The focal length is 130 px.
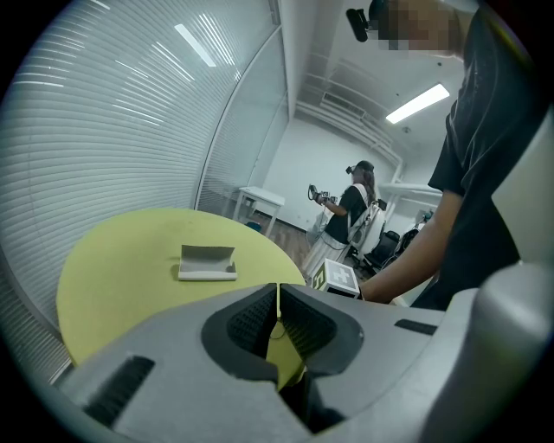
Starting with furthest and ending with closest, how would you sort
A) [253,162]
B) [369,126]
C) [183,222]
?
[369,126]
[253,162]
[183,222]

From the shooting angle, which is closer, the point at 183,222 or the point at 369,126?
the point at 183,222

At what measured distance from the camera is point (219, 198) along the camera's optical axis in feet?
4.160

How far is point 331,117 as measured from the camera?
2.077 m

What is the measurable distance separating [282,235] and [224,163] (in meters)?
1.877

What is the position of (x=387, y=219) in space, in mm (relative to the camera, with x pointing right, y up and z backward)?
(2613, 20, -2542)

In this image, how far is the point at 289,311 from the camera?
3.50 inches

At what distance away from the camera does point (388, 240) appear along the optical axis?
2.192 metres

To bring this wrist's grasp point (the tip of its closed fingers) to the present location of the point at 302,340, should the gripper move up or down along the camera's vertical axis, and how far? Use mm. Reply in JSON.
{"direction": "down", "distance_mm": 30}

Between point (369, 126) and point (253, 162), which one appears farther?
point (369, 126)

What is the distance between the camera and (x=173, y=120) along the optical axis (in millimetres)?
431

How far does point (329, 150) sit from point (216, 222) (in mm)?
2925

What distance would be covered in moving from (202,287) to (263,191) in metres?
1.810

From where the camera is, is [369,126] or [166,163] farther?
[369,126]

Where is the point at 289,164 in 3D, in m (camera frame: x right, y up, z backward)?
(0.295, 1.243, -2.789)

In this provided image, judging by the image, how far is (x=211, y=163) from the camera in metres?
0.892

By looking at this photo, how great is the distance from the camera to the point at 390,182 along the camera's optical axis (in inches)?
101.45

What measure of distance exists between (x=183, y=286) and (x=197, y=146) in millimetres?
803

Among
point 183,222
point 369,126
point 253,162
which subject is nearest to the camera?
point 183,222

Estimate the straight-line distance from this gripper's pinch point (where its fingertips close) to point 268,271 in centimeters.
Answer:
38.0

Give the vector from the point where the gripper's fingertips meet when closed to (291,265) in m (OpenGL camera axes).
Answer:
(0.058, -0.146, -0.446)

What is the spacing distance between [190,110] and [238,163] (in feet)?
2.798

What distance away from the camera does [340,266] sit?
23.6cm

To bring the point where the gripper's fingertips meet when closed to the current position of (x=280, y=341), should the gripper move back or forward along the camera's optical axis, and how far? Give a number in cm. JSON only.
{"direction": "forward", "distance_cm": 13.0}

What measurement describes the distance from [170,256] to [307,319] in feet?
1.399

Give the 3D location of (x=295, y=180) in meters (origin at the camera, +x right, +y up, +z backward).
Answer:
(0.437, 0.907, -2.883)

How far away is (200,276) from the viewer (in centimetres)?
29.9
